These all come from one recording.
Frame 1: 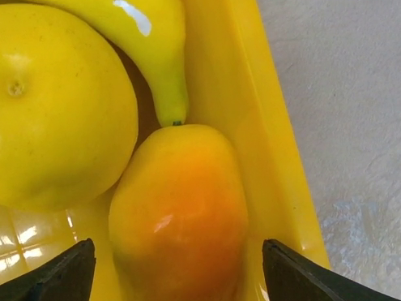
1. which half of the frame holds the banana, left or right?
left
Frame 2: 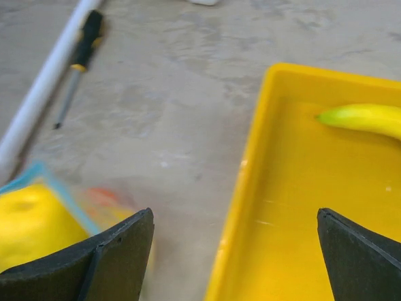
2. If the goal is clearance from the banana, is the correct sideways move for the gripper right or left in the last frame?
left
